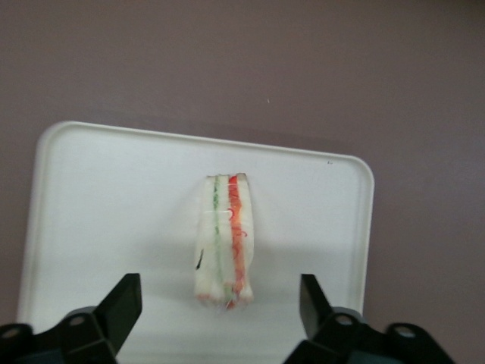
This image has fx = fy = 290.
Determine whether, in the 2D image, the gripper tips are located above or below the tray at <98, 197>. In the 2D image, the gripper tips are below the tray at <98, 197>.
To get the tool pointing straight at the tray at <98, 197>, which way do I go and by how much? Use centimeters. Approximately 14.8cm to the left and 1.3cm up.
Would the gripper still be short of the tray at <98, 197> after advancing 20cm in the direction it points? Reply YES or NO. NO
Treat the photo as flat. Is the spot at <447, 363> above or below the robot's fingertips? In the photo, the spot at <447, 363> is below the robot's fingertips.
